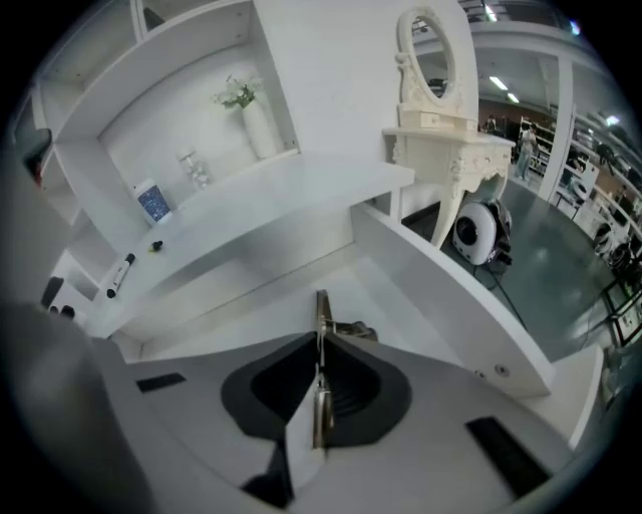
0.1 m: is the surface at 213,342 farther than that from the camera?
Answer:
yes
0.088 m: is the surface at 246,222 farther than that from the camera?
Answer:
yes
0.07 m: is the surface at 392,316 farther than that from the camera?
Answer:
yes
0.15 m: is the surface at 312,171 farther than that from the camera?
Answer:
yes
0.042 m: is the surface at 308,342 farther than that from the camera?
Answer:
yes
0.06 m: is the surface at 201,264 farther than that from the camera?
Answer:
yes
